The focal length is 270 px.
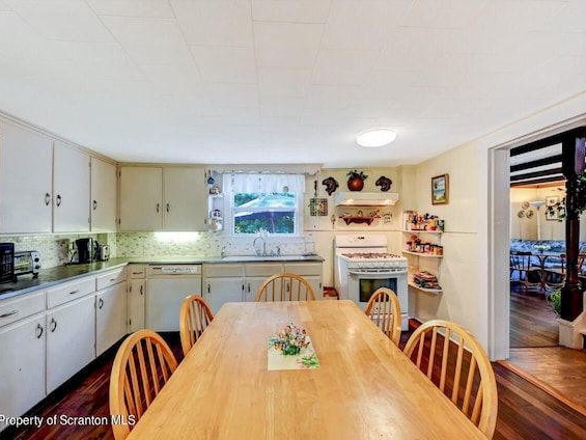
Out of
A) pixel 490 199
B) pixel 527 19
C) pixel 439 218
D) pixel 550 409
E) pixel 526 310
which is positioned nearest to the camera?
pixel 527 19

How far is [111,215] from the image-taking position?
336 cm

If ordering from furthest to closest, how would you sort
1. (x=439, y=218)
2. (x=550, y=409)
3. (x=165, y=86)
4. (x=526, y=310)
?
(x=526, y=310)
(x=439, y=218)
(x=550, y=409)
(x=165, y=86)

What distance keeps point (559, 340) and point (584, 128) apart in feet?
7.27

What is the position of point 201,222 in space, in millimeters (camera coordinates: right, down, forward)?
(-1197, 34, 3556)

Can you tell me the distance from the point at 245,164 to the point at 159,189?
3.81 ft

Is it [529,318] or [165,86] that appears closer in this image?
[165,86]

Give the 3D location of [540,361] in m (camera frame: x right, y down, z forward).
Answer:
(2.33, 1.33, 2.64)

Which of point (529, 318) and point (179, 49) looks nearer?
point (179, 49)

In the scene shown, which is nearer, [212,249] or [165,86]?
[165,86]

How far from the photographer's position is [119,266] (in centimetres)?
297

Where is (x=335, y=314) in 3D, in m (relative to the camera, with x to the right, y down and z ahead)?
(0.27, 0.61, 1.76)

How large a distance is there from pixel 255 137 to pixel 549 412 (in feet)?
10.1

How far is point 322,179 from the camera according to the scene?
156 inches

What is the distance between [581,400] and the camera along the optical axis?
2.05 meters

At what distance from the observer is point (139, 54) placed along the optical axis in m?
1.32

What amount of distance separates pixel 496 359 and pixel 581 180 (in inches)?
79.4

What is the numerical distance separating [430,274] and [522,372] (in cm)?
123

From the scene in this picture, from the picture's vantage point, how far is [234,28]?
1162mm

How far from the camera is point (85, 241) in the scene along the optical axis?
3046mm

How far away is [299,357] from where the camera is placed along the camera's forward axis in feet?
3.98

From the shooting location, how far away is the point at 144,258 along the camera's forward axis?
11.7 feet

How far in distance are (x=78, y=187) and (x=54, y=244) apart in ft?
2.16
